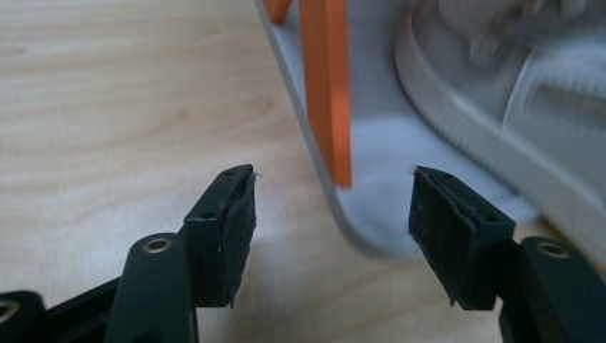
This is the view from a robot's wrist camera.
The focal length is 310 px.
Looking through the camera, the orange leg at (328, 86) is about 10.6 centimeters away.
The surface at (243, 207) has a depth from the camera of 8.4 centimeters.
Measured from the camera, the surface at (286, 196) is 13.1 centimeters away.
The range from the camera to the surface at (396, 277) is 11.7 centimeters.
